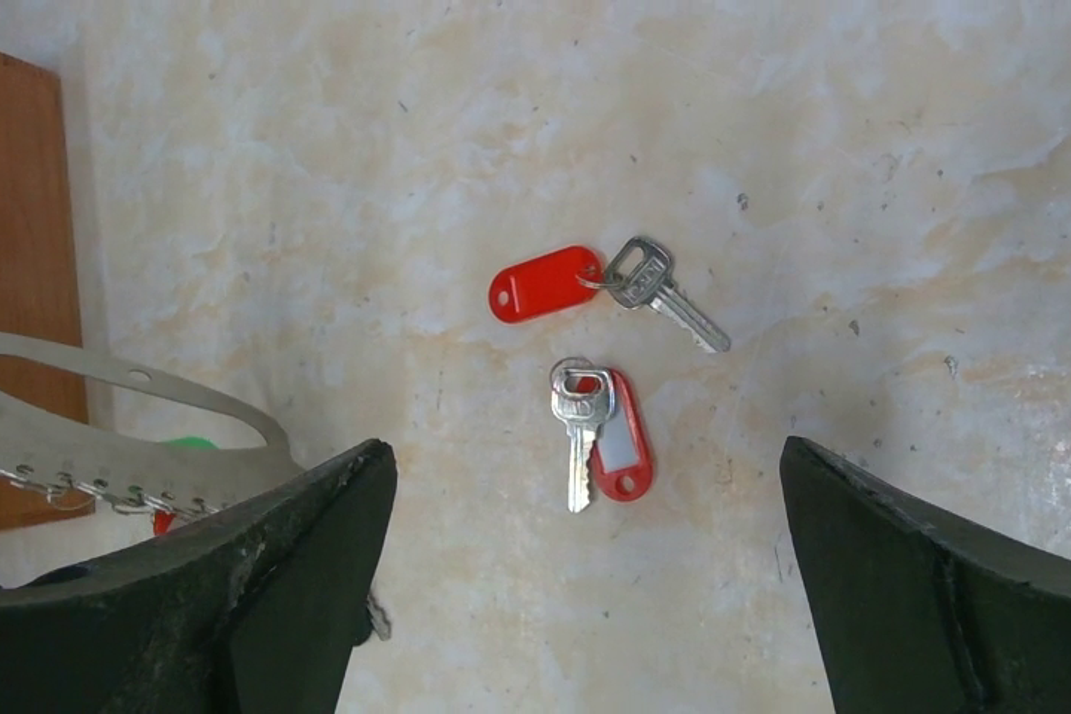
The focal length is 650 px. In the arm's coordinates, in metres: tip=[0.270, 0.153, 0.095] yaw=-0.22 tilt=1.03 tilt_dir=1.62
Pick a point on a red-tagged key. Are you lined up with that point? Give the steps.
Red-tagged key: pixel (537, 289)
Spot straight below the gripper: (687, 443)
Error right in the picture ≈ -0.056 m
Error up in the picture ≈ 0.057 m
Picture right, in the arm's axes = (cos(yaw), sin(yaw)) = (cos(-0.22), sin(-0.22)) = (0.976, -0.218)
Picture up, in the arm's axes = (-sin(yaw), cos(yaw)) = (0.218, 0.976)
Move = error right × picture right + error up × picture up = -0.056 × (0.976, -0.218) + 0.057 × (0.218, 0.976) = (-0.042, 0.068) m
Goal = tip + move = (0.270, 0.153) + (-0.042, 0.068) = (0.228, 0.221) m
Distance to move = √((-0.042)² + 0.068²) = 0.080 m
Lined up (within 0.02 m)? 0.080 ≥ 0.02, so no
